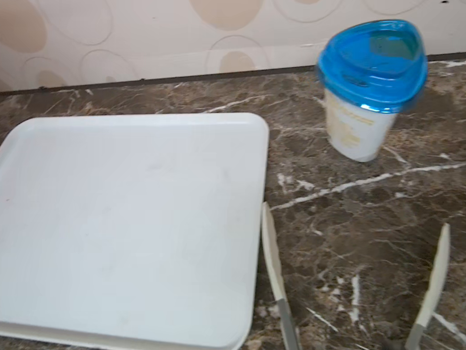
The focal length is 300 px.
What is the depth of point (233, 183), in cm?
34.7
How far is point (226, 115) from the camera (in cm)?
39.1
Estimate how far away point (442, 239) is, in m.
0.271
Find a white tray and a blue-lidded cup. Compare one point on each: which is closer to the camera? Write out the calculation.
White tray: at (97, 245), depth ≈ 33.2 cm
Blue-lidded cup: at (372, 64), depth ≈ 26.4 cm
Comparison: 26.4 < 33.2
Closer: blue-lidded cup
